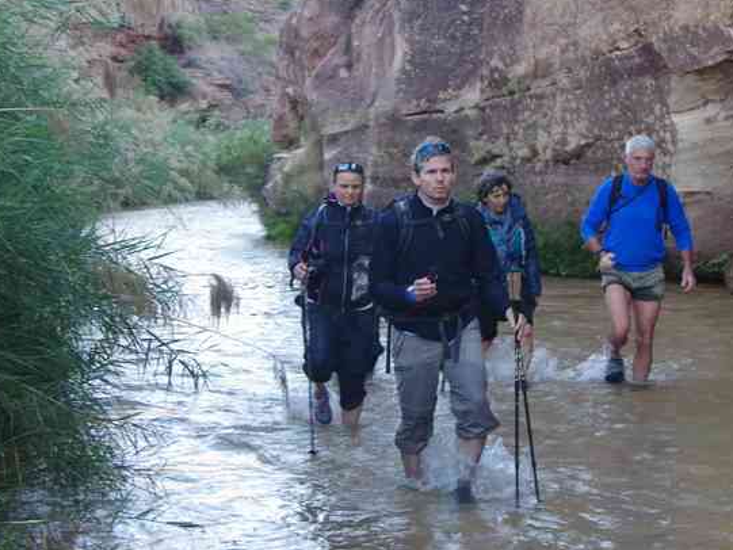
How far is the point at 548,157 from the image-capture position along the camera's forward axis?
1731 cm

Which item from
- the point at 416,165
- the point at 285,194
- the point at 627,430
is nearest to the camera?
the point at 416,165

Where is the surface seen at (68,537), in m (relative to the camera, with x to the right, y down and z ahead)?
(-1.29, 1.13, 5.85)

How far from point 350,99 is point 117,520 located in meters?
17.3

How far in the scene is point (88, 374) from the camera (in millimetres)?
6461

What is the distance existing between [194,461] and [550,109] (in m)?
10.5

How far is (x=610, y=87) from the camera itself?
16.0 meters

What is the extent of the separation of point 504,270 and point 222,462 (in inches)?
88.3

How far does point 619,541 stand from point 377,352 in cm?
287

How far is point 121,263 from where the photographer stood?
6808mm

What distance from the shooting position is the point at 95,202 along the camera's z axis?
22.6 ft

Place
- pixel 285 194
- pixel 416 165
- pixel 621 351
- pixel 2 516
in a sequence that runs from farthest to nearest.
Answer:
pixel 285 194
pixel 621 351
pixel 416 165
pixel 2 516

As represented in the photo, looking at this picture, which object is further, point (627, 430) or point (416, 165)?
point (627, 430)

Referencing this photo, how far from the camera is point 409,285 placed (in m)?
6.44

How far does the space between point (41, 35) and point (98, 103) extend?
1.76 feet

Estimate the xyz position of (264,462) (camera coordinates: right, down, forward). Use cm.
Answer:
(-59, 110, 786)

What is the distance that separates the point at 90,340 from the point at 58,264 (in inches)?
28.7

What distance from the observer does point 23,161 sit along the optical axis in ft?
18.1

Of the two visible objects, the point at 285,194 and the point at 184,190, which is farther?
the point at 285,194

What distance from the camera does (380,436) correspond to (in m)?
8.44

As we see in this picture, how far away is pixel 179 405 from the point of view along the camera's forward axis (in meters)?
9.69

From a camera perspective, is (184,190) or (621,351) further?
(621,351)

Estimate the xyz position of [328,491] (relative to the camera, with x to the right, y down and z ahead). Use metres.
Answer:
(-0.20, 1.15, 7.10)
